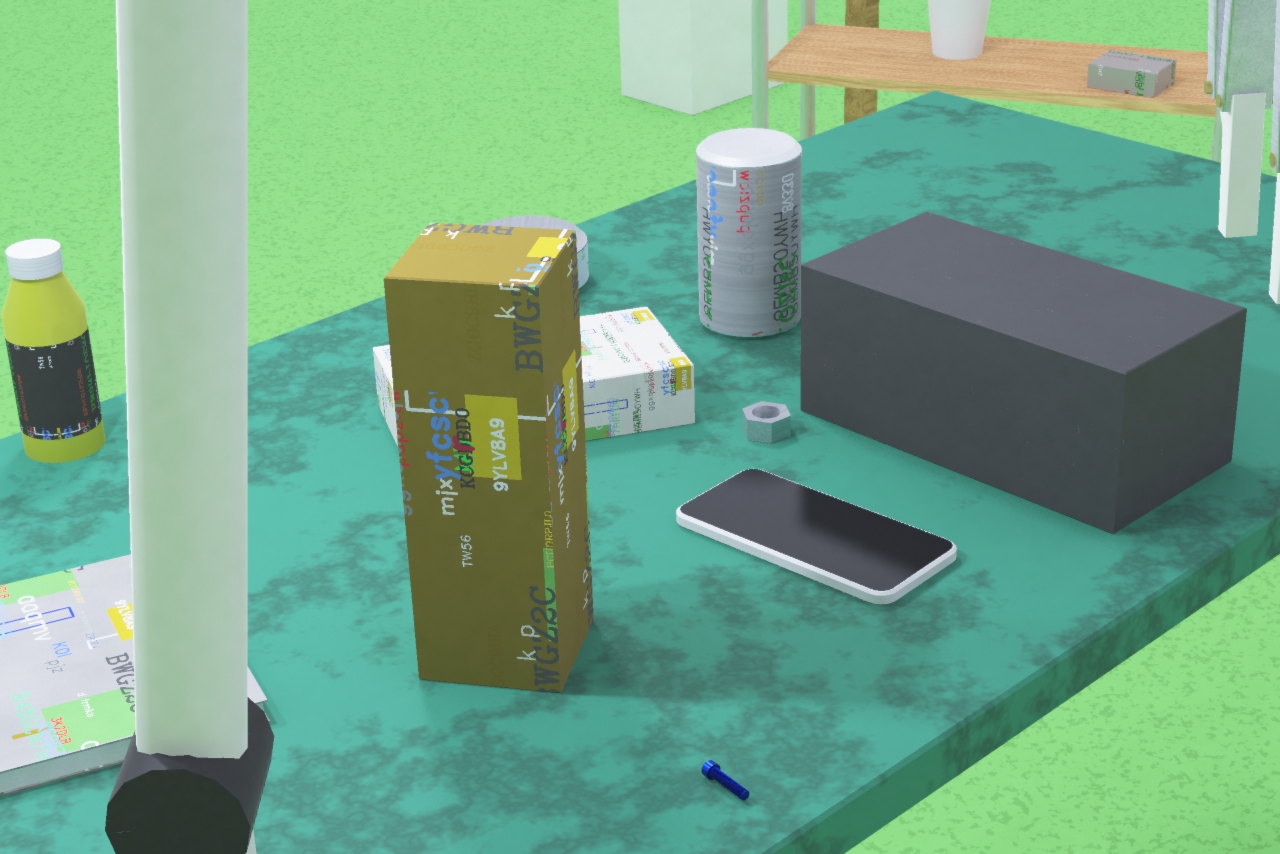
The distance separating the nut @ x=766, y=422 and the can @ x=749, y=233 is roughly 0.5 ft.
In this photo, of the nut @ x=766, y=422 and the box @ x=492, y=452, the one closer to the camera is the box.
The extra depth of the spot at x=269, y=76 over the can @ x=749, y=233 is 10.6 ft.
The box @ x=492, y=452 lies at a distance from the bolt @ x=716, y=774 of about 0.6 ft.
